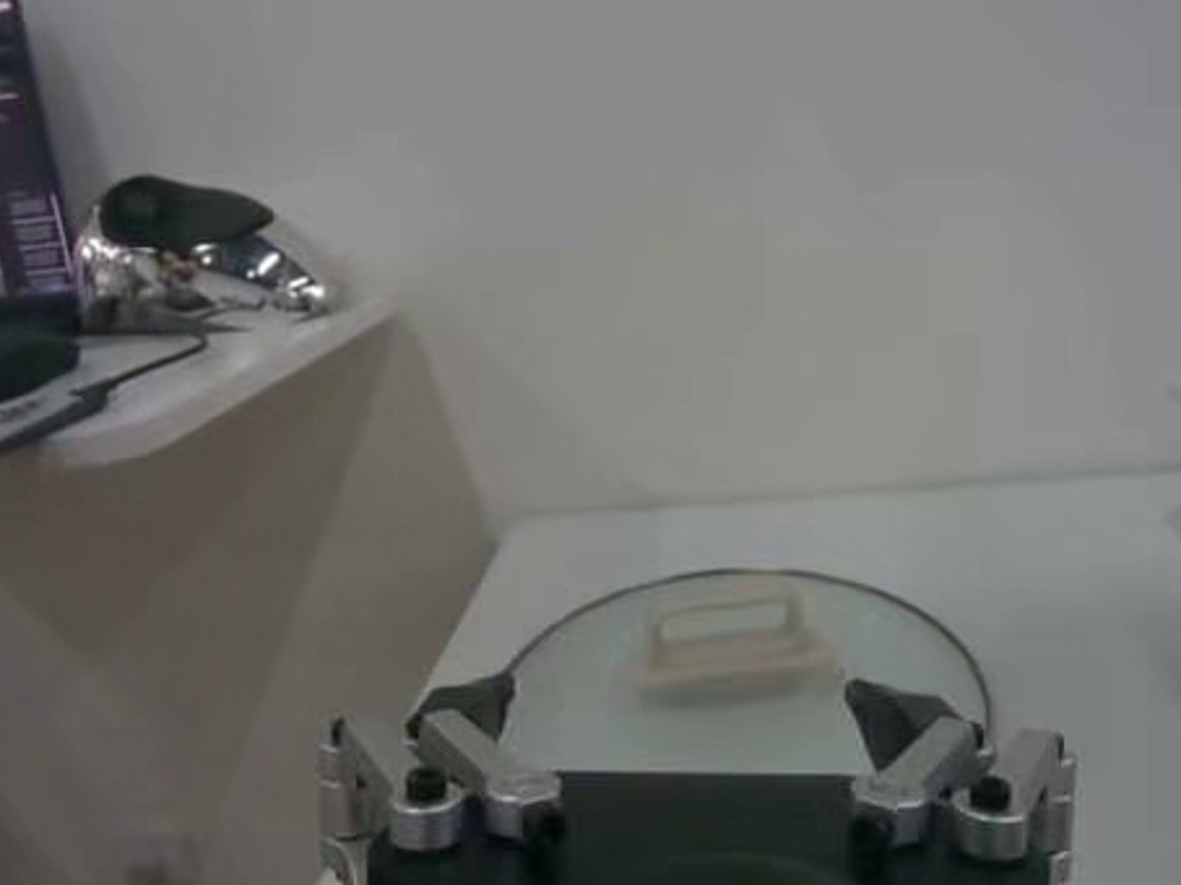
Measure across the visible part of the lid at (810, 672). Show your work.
Physical size ≈ 27.8 cm
Edge pixels: (514, 668), (983, 675)
Apparent size = √((983 - 514)² + (675 - 668)²) = 469 px
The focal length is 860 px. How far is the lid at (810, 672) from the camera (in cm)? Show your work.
Distance from the camera = focal length · physical size / apparent size = 860 · 27.8 / 469 = 51.0 cm
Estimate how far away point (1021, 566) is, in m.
0.586
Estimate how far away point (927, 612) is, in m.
0.537
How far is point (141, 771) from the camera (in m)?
0.925
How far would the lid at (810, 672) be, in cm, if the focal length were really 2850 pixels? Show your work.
Distance from the camera = focal length · physical size / apparent size = 2850 · 27.8 / 469 = 168.9 cm
